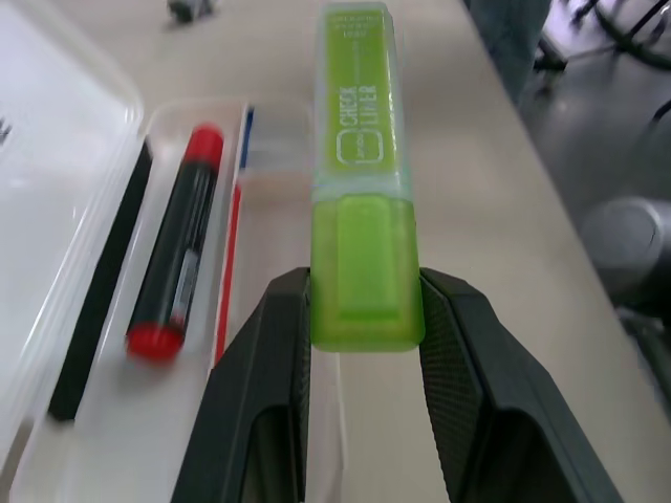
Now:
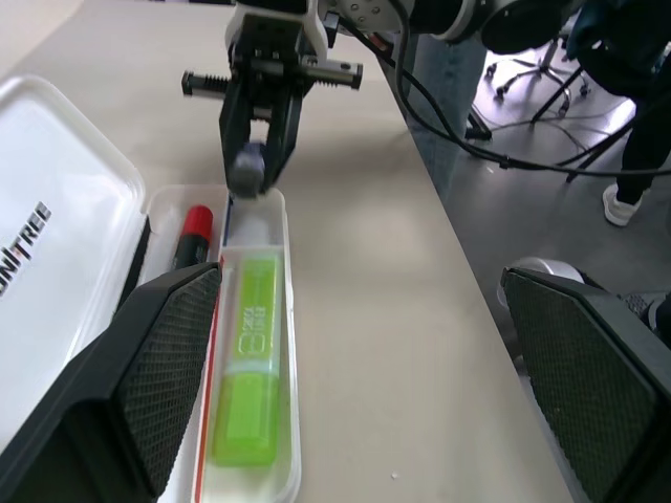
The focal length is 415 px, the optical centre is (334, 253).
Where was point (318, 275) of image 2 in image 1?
hidden
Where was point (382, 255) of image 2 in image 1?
[444, 186]
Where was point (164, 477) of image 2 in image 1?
on the gripper
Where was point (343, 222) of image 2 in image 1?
hidden
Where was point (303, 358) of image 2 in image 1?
hidden
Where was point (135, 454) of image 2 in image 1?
on the gripper
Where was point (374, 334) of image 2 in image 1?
hidden
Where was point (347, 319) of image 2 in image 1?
hidden
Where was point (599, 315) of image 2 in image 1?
on the gripper
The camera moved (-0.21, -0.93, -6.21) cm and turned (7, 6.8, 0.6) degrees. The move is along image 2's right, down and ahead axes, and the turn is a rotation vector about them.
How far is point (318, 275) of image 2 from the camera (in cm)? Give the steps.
Same point in image 1: hidden, so can't triangulate
Estimated depth ~ 24.9 cm
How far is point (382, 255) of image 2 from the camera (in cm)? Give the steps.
Same point in image 1: (444, 186)
Lens distortion: small
Corrected for the turn = (444, 186) rotated by (-7, -6.8, -0.6) degrees = (391, 237)
Parallax in y = 237 - 255 = -18 px
Pixels from centre = 237 - 253 = -16 px
Depth = (focal length * move down - pixels from centre * move ahead) / parallax = (415 * (-0.93) - (-16) * (-6.21)) / (-18) = (-385.95 - 99.36) / (-18) = -485.31 / (-18) = 27.0 cm
